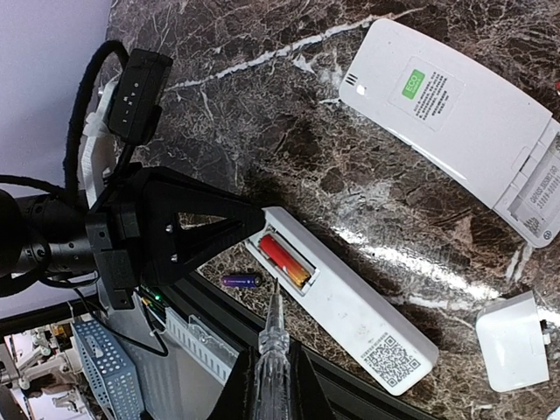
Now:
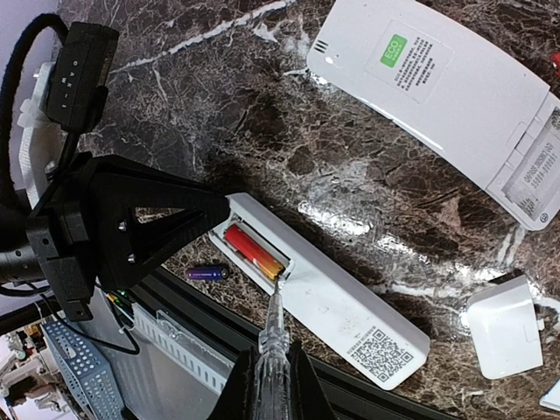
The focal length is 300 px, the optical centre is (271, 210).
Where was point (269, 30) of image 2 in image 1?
[306, 61]
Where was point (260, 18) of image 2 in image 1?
[299, 51]
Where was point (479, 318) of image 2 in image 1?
[489, 331]
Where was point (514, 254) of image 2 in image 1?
[522, 270]
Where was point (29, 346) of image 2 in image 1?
[53, 346]
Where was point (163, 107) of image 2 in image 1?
[209, 126]
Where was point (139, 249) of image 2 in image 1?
[182, 251]
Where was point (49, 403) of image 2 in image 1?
[66, 403]
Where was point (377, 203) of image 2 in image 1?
[398, 220]
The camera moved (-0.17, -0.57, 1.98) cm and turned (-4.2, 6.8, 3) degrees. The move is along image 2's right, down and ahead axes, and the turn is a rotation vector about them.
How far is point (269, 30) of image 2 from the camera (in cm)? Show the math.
Match in image 1: (306, 61)
Lens distortion: too large to triangulate
Depth by eye ≈ 15.6 cm
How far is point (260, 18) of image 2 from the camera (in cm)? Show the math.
Match in image 1: (299, 51)
Lens distortion: too large to triangulate
Depth by eye ≈ 15.7 cm
